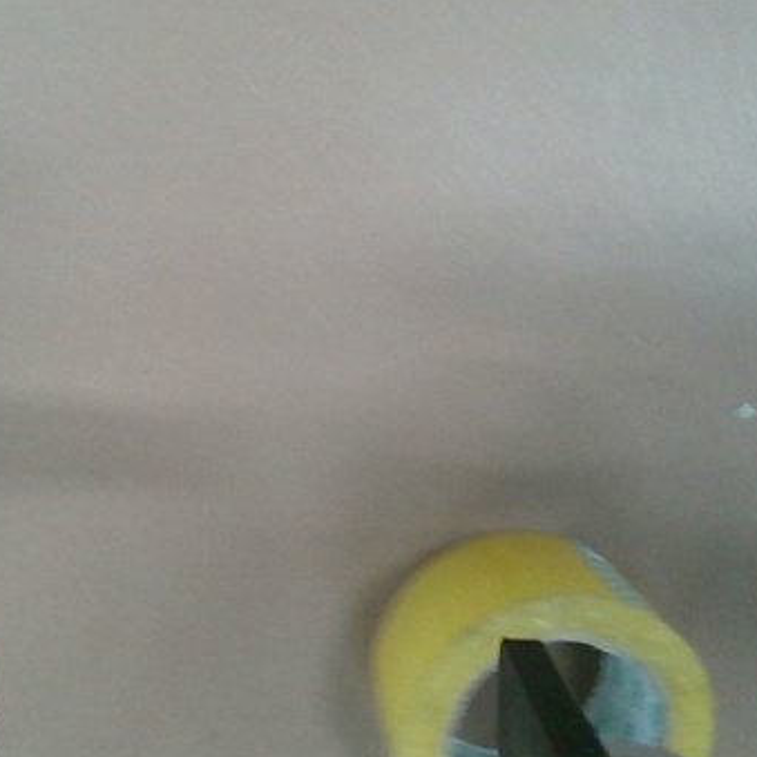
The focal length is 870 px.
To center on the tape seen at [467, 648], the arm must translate right.
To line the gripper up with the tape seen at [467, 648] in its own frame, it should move 63mm to the right and 36mm down.
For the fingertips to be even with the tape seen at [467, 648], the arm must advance 103mm.
